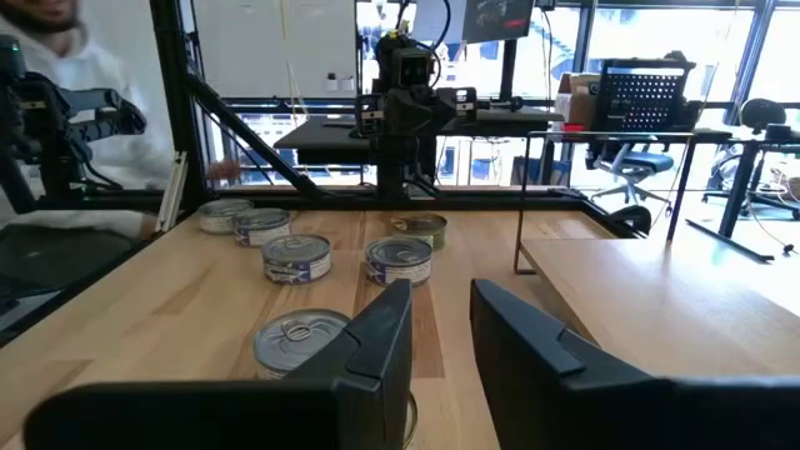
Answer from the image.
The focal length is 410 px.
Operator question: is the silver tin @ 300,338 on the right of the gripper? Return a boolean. False
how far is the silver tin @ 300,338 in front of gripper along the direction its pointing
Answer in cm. 19.4 cm
